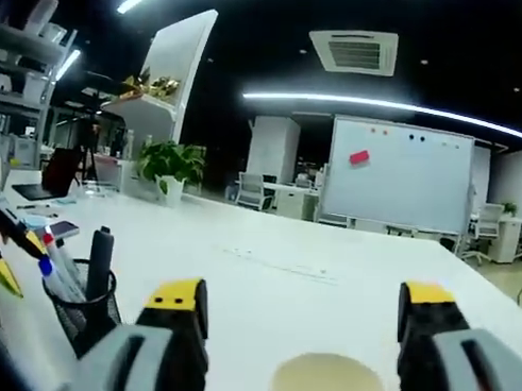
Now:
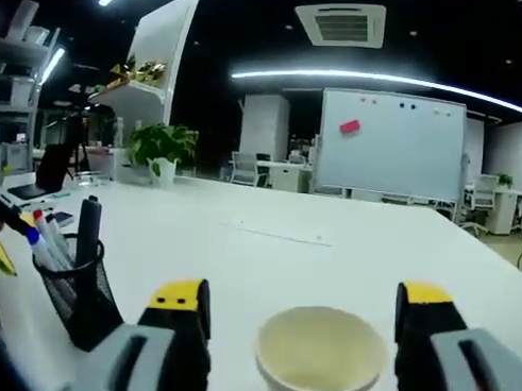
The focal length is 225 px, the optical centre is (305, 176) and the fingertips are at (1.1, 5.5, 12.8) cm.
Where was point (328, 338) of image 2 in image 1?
[331, 382]
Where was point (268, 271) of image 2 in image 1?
[271, 304]
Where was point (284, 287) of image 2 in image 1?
[287, 322]
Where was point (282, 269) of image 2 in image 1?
[285, 303]
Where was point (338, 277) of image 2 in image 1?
[340, 314]
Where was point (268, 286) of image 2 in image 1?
[272, 320]
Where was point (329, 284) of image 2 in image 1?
[331, 320]
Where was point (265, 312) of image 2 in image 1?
[270, 346]
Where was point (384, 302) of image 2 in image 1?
[385, 339]
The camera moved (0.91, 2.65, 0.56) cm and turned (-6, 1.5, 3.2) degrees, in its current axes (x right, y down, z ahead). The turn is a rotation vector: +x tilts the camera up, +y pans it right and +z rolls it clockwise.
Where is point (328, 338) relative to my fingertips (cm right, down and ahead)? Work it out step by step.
Same point in image 1: (331, 382)
Lens distortion: too large to triangulate
Depth by eye ~ 11.1 cm
Right of the camera ~ 1.4 cm
Down from the camera ~ 9.9 cm
Offset = (right, down, depth) - fingertips = (1.4, 9.9, 11.1) - (1.1, 5.5, 12.8) = (0.3, 4.4, -1.7) cm
Is that point where the fingertips would close? no
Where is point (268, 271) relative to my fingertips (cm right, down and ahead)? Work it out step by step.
Same point in image 1: (271, 304)
Lens distortion: too large to triangulate
Depth by eye ~ 35.1 cm
Right of the camera ~ -6.3 cm
Down from the camera ~ 16.0 cm
Offset = (right, down, depth) - fingertips = (-6.3, 16.0, 35.1) - (1.1, 5.5, 12.8) = (-7.4, 10.5, 22.3) cm
Is that point where the fingertips would close? no
